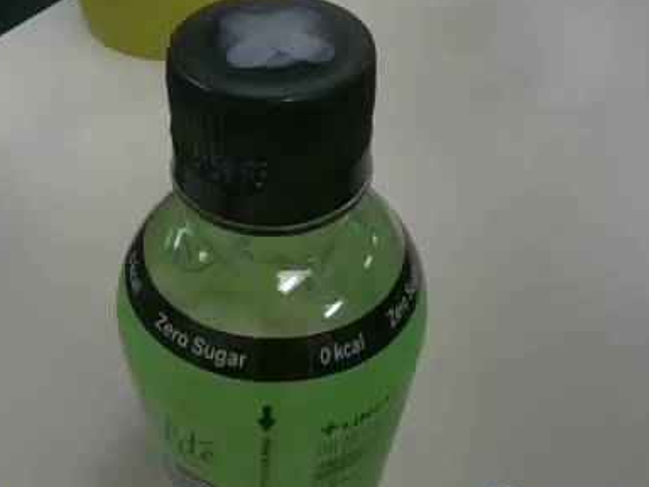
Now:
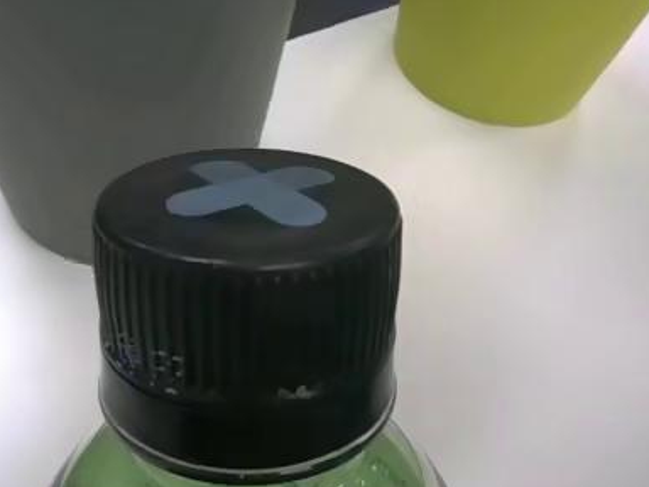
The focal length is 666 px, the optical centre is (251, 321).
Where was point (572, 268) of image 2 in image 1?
hidden
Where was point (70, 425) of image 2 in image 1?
out of view
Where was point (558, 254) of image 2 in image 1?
hidden
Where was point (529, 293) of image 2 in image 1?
hidden
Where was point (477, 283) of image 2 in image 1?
hidden
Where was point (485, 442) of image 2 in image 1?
hidden
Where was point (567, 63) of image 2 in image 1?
out of view
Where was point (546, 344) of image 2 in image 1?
hidden
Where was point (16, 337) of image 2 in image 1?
out of view
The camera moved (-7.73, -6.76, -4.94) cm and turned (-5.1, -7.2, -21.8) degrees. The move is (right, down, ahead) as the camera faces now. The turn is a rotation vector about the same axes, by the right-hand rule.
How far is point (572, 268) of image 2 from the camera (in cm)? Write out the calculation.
Match in image 1: hidden, so can't triangulate
Depth by eye: about 42.8 cm
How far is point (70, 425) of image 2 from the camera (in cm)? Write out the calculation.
Match in image 1: out of view, so can't triangulate
Depth by eye: about 33.8 cm
